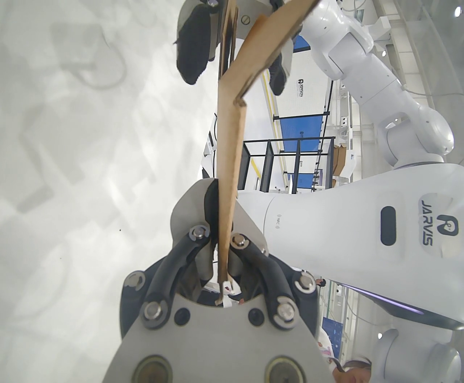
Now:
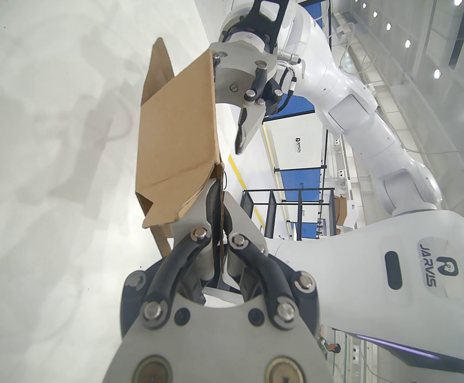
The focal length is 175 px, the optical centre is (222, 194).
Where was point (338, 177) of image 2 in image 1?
[340, 125]
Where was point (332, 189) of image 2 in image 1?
[332, 138]
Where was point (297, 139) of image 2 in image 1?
[300, 80]
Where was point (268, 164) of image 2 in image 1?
[267, 112]
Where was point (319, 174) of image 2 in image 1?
[320, 122]
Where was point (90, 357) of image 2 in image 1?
[82, 319]
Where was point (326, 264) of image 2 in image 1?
[318, 218]
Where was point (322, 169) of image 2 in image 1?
[324, 117]
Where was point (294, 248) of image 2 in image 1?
[288, 203]
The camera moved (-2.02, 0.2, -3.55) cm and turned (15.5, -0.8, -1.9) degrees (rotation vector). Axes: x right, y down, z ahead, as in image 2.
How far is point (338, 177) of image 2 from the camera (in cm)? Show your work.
Same point in image 1: (340, 125)
Lens distortion: too large to triangulate
Depth by eye ≈ 425.4 cm
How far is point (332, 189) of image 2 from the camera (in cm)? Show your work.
Same point in image 1: (332, 138)
Lens distortion: small
Corrected for the turn = (332, 138) rotated by (-15.5, 0.8, 1.9) degrees = (331, 190)
Shift in x = 331 - 332 = -1 px, too small to triangulate
Depth by eye ≈ 185.3 cm
